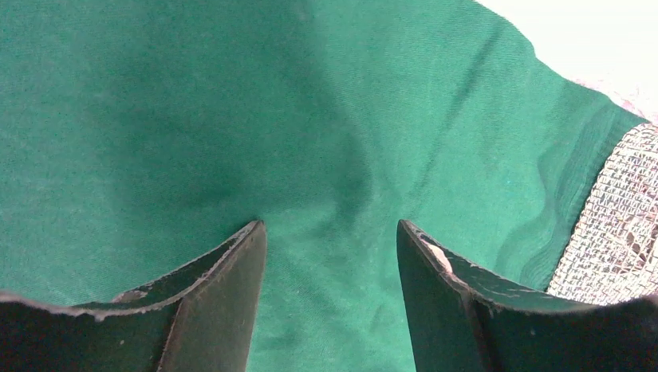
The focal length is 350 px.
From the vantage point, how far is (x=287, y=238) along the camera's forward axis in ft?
0.522

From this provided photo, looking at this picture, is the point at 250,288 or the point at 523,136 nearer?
the point at 250,288

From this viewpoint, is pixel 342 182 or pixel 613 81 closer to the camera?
pixel 342 182

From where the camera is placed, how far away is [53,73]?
108 millimetres

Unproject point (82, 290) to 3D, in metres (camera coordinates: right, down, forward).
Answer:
(-0.092, 0.039, 0.129)

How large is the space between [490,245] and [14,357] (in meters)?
0.232

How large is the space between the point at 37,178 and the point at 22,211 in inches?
0.48

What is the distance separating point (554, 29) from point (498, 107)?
5.7cm

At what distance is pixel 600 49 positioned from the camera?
211 millimetres

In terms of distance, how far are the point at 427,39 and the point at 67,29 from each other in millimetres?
138

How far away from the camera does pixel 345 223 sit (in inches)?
6.68

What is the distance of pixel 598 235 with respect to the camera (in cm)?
27.0

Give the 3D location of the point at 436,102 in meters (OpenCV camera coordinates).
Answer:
(0.054, -0.042, 0.170)

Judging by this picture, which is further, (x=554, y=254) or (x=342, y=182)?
(x=554, y=254)

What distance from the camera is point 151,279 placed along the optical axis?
0.455 feet

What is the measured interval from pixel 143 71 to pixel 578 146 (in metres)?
0.257

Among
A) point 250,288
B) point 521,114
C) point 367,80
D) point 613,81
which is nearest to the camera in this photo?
point 250,288

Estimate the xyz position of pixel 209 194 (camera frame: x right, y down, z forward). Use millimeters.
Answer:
(-48, 3, 139)

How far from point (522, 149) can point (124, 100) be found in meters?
0.206

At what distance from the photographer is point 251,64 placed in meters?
0.130

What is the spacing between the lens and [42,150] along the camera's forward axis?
112 millimetres

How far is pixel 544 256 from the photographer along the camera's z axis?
25.0cm

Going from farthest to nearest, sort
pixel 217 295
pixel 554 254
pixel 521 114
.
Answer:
1. pixel 554 254
2. pixel 521 114
3. pixel 217 295
